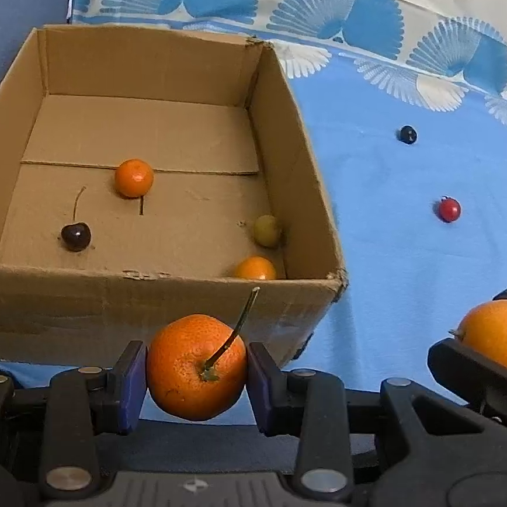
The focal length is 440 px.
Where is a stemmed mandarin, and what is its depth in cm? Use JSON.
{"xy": [193, 368], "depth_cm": 12.8}
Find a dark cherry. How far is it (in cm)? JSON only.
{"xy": [76, 236], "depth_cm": 36.7}
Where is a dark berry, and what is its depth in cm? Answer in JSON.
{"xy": [406, 134], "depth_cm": 58.0}
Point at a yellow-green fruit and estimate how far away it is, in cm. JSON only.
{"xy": [267, 231], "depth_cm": 39.4}
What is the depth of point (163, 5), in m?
0.67
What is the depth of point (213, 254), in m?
0.40
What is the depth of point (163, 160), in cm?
46.5
